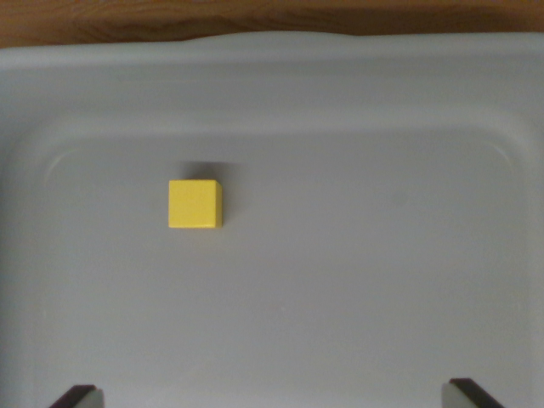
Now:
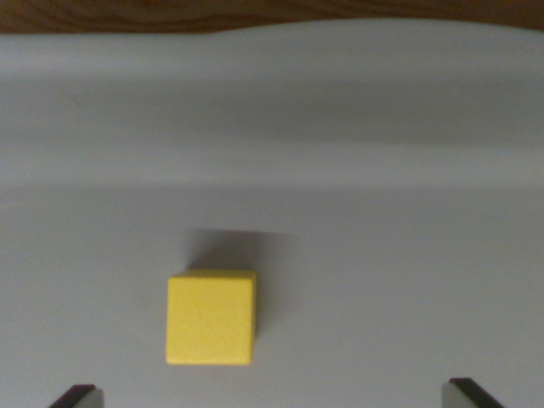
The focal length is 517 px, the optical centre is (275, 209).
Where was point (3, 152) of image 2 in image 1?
[72, 117]
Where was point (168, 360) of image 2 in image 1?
[170, 226]
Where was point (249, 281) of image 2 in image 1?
[214, 181]
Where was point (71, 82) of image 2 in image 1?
[117, 67]
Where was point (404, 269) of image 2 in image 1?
[311, 181]
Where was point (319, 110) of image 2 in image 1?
[248, 82]
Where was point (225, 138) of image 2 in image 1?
[202, 107]
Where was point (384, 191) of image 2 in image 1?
[299, 136]
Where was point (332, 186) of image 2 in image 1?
[268, 134]
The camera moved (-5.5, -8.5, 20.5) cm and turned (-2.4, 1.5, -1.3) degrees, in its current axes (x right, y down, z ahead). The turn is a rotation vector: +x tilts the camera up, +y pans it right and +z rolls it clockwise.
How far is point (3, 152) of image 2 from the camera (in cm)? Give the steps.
Match in image 1: (72, 117)
Lens distortion: small
Without the rotation = (72, 117) rotated by (2.4, -1.5, 1.3) degrees = (57, 89)
Disparity in y = 89 - 152 = -63 px
Pixels from centre = 89 - 209 = -120 px
Depth = (focal length * move down - pixels from centre * move ahead) / disparity = (517 * (-8.5) - (-120) * 20.5) / (-63) = (-4394.5 - (-2460)) / (-63) = -1934.5 / (-63) = 30.7 cm
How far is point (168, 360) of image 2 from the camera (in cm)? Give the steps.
Match in image 1: (170, 226)
Lens distortion: small
Without the rotation = (170, 226) rotated by (2.4, -1.5, 1.3) degrees = (156, 202)
Disparity in y = 202 - 360 = -158 px
Pixels from centre = 202 - 209 = -7 px
Depth = (focal length * move down - pixels from centre * move ahead) / disparity = (517 * (-8.5) - (-7) * 20.5) / (-158) = (-4394.5 - (-143.5)) / (-158) = -4251 / (-158) = 26.9 cm
